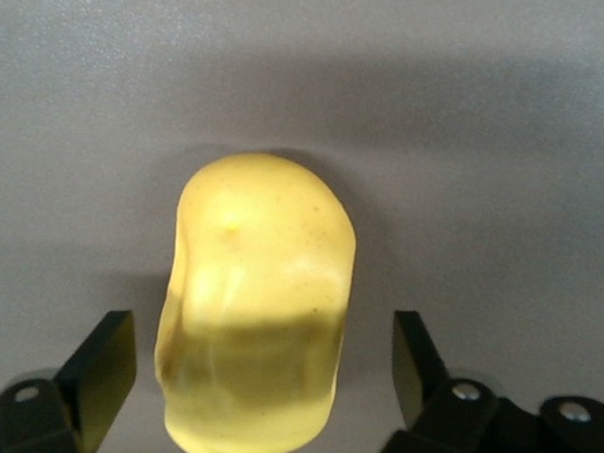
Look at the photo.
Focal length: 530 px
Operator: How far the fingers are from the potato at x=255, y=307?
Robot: approx. 3.3 centimeters
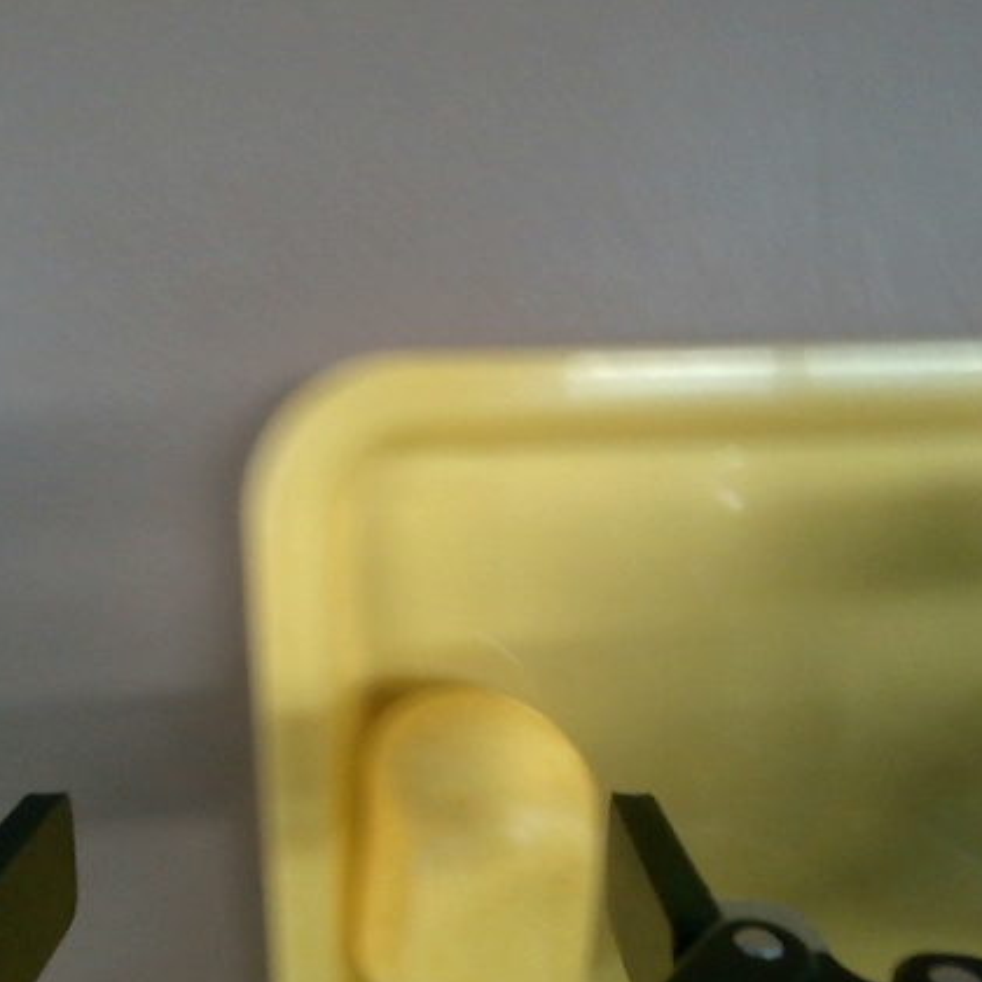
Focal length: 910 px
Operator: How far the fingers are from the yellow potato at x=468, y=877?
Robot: approx. 6.5 centimeters
